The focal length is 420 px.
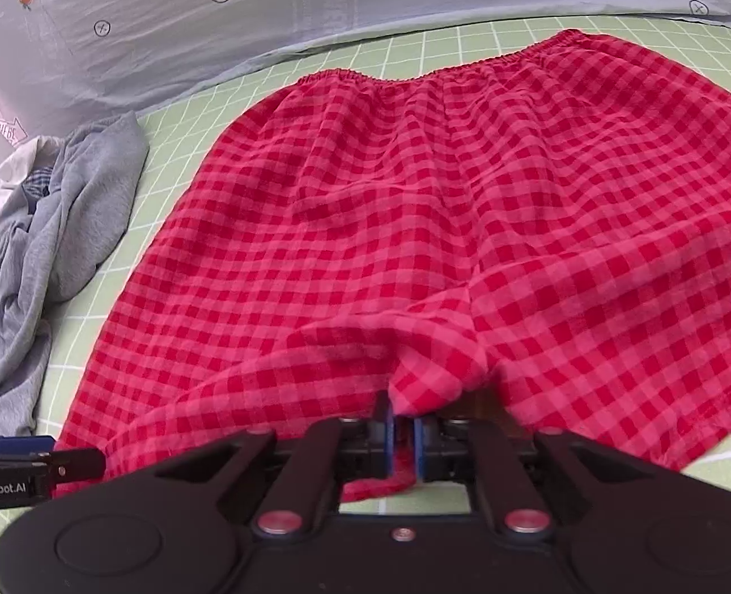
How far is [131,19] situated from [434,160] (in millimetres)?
502

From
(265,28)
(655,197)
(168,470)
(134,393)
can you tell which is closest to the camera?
(168,470)

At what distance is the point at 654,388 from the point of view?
14.0 centimetres

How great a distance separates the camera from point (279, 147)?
0.895 ft

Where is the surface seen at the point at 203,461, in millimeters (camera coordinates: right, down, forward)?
(-34, 34, 78)

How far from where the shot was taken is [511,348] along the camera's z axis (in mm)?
133

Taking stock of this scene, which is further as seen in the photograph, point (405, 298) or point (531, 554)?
point (405, 298)

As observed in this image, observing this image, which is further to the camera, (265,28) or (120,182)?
(265,28)

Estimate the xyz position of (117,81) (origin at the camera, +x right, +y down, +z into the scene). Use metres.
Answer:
(-0.383, -0.319, 0.494)

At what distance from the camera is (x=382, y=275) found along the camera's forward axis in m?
0.207

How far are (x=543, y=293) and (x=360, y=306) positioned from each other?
94 millimetres

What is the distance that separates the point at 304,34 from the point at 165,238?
1.182ft

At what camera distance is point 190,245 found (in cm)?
25.4

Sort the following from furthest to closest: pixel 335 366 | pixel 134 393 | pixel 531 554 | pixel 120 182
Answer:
pixel 120 182 > pixel 134 393 > pixel 335 366 > pixel 531 554

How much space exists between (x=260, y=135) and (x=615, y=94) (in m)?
0.259

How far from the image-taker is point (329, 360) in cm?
14.5

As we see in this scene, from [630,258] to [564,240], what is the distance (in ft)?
0.165

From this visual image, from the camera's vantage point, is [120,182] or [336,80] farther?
[120,182]

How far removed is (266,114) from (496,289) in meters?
0.246

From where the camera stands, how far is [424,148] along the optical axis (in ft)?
0.776

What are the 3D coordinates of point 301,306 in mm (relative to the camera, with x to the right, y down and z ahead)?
(-35, 5, 224)

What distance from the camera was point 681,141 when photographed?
204 millimetres

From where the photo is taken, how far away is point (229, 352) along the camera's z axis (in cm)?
22.0
